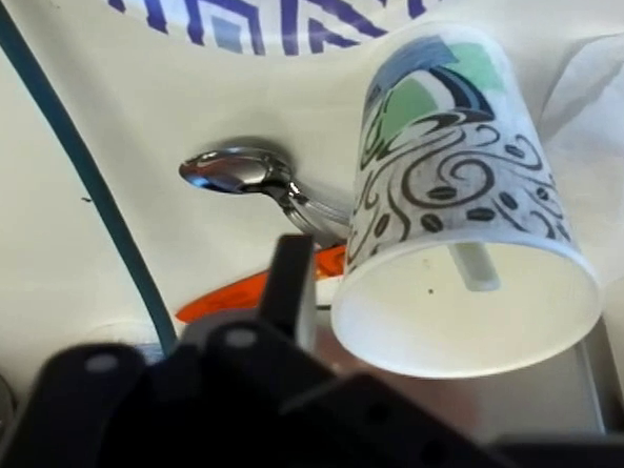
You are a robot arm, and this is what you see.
Query: What depth does the camera see the knife seen at 475,267 at? Tell me briefly.
Result: I'd say 0.241 m.
Query: Where along the depth axis is the spot at 567,381, counting from the camera? Tell me briefly.
Result: About 0.437 m.
Query: Less than 0.1 m from the camera: is that where the spot at 317,35 is?
Result: nope
Query: Report the depth value at the spot at 24,267. Tell me briefly.
Result: Approximately 0.439 m.
